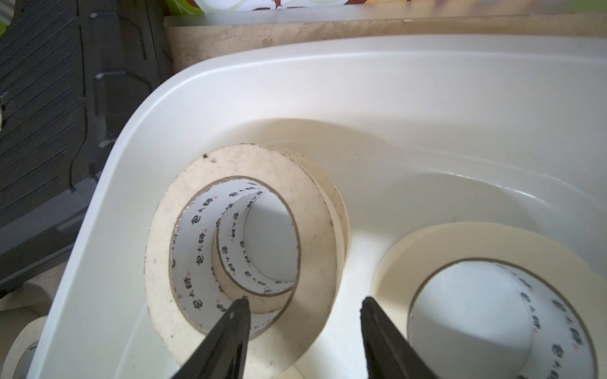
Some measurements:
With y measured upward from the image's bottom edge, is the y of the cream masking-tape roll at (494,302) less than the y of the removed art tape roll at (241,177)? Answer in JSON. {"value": "yes"}
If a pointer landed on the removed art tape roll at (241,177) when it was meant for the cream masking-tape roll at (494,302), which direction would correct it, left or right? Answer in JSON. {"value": "right"}
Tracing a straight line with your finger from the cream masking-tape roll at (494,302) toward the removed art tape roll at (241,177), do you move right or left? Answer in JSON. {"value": "left"}
